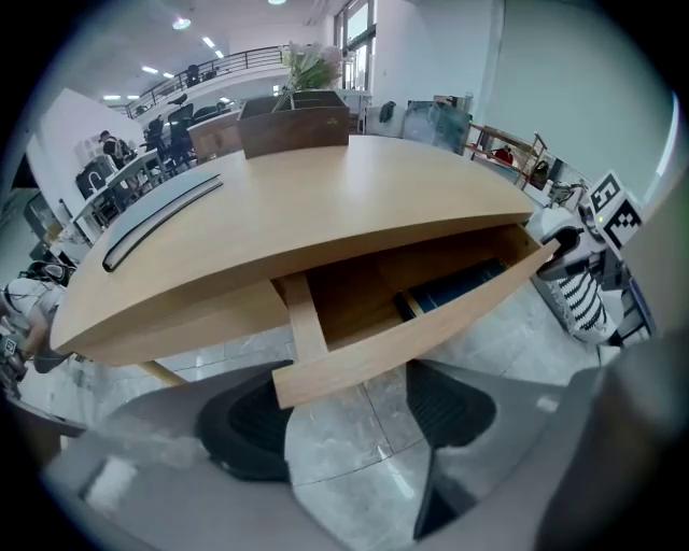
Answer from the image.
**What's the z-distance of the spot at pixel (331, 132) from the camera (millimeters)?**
227 millimeters

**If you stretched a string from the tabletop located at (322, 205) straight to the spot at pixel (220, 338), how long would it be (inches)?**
7.2 inches

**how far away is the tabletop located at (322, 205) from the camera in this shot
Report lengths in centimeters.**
9.4 centimeters

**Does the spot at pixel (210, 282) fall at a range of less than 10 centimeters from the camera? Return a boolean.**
true

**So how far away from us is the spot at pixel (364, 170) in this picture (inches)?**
5.6 inches

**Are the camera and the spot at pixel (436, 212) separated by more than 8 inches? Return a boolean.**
false

